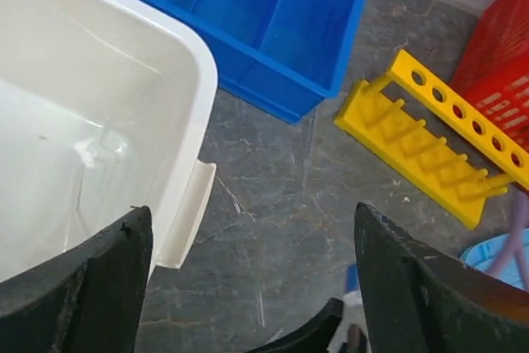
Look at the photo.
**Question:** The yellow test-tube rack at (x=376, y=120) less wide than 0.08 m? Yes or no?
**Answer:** no

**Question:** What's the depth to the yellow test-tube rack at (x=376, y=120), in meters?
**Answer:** 0.573 m

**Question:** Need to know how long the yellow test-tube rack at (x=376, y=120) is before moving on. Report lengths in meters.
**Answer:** 0.227 m

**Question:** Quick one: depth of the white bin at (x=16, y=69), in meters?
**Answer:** 0.428 m

